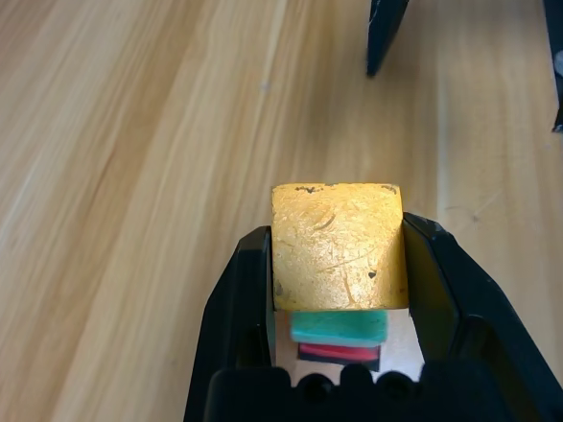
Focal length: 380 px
What distance is the yellow block at (337, 245) from the camera at in inches?
Answer:
4.3 inches.
Calculate the distance from pixel (115, 313) to the yellow block at (337, 245). Report lengths in inches.
Answer:
7.6 inches.
Is pixel (193, 9) or pixel (115, 313) the nearer one?
Answer:
Pixel (115, 313).
Between pixel (119, 261) and pixel (18, 190), what's the distance in inches?
Answer:
4.2 inches.
Pixel (130, 72) or pixel (200, 253): which one is nearer the camera?
Answer:
Pixel (200, 253).
Can you tell how far pixel (119, 261) is from the camera in inches?
Answer:
10.2 inches.
what's the real distance pixel (193, 9) to pixel (130, 72)
Report lengths in inches.
Answer:
3.5 inches.
